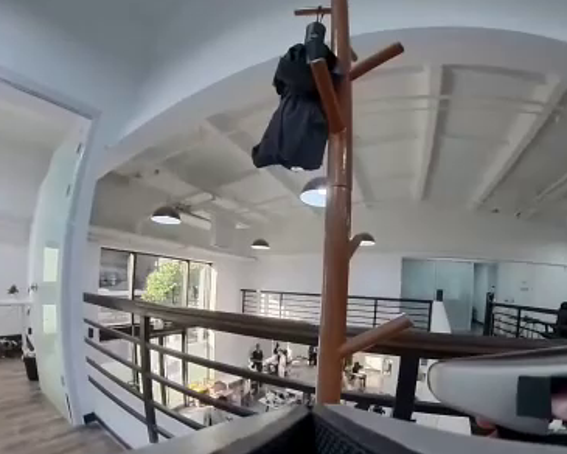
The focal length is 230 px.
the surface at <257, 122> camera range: 11 feet
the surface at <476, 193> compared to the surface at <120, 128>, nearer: The surface at <120, 128>
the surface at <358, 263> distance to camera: 19 feet
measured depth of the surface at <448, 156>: 13 feet
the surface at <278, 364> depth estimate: 20 feet
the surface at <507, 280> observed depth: 14 feet
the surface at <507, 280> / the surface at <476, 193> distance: 8 feet
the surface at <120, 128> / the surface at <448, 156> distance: 16 feet
